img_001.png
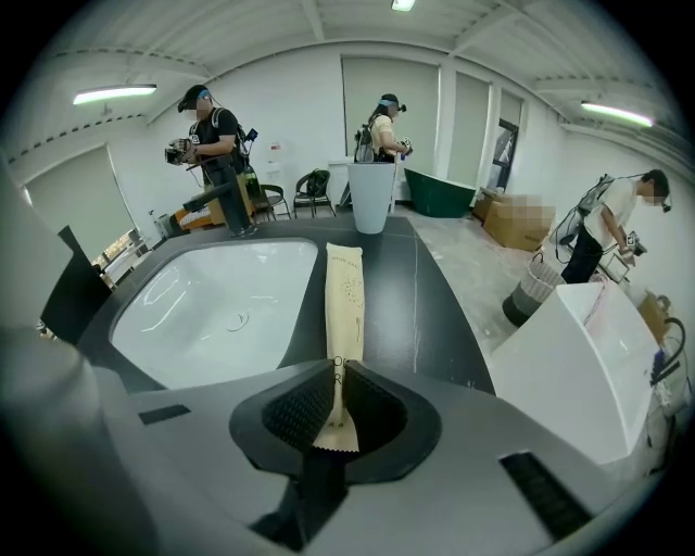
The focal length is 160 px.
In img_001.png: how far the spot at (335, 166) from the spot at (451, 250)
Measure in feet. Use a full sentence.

The Euclidean distance from the spot at (335, 166) to the spot at (451, 250) measures 6.2 ft.

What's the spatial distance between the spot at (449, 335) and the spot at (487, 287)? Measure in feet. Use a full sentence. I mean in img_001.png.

The spot at (487, 287) lies at a distance from the spot at (449, 335) of about 5.3 ft.

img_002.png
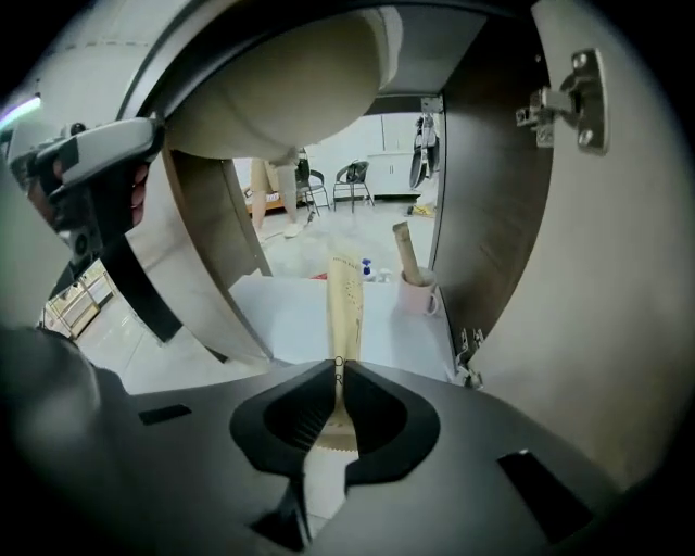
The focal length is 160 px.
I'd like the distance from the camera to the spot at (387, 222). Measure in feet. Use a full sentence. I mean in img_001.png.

The spot at (387, 222) is at a depth of 1.1 ft.

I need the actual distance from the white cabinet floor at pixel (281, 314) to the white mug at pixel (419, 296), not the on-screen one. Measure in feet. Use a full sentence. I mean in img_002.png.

The direct distance between the white cabinet floor at pixel (281, 314) and the white mug at pixel (419, 296) works out to 1.1 ft.

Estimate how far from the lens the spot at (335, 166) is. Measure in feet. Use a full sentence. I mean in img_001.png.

The range from the camera to the spot at (335, 166) is 6.7 ft.

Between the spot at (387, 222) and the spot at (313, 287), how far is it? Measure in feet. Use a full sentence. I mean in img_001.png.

From the spot at (313, 287) to the spot at (387, 222) it is 0.8 ft.

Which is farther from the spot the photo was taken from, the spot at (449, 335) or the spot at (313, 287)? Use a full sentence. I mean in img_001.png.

Out of the spot at (449, 335) and the spot at (313, 287), the one further from the camera is the spot at (313, 287).

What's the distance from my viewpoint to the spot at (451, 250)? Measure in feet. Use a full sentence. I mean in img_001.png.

Seen from the camera, the spot at (451, 250) lies at a depth of 5.5 ft.

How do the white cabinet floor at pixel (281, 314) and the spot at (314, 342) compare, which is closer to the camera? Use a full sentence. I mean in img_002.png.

Checking the white cabinet floor at pixel (281, 314) against the spot at (314, 342), the one with less depth is the spot at (314, 342).

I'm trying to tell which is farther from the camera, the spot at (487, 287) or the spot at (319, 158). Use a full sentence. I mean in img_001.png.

Comparing the spot at (319, 158) and the spot at (487, 287), the more distant object is the spot at (319, 158).

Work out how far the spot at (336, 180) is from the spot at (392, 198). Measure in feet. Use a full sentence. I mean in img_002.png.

A string stretched from the spot at (336, 180) to the spot at (392, 198) would measure 3.3 ft.

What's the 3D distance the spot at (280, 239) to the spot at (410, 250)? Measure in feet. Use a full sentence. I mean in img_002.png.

The actual distance between the spot at (280, 239) and the spot at (410, 250) is close to 5.4 ft.

